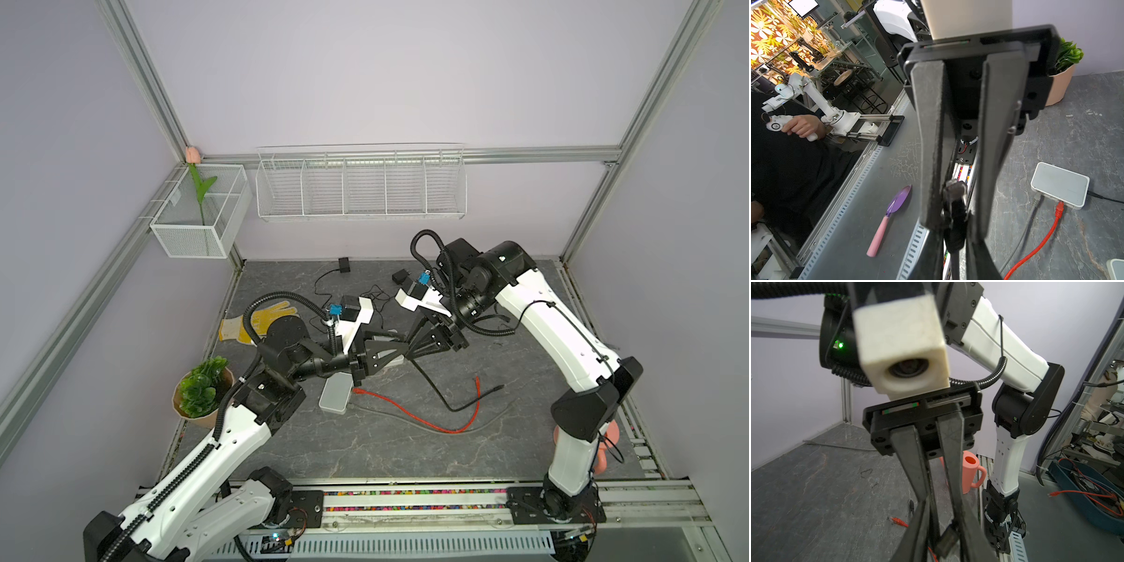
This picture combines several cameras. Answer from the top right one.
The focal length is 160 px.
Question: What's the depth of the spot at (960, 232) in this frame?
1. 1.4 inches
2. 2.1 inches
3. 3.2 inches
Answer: 3

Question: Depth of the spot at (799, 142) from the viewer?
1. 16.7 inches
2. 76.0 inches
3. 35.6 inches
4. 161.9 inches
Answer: 3

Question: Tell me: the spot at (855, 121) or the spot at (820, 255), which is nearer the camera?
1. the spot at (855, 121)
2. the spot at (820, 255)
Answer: 2

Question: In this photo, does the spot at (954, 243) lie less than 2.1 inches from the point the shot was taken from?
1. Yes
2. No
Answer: 2

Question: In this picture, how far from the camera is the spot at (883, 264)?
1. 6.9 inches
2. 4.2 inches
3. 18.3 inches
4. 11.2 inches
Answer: 3

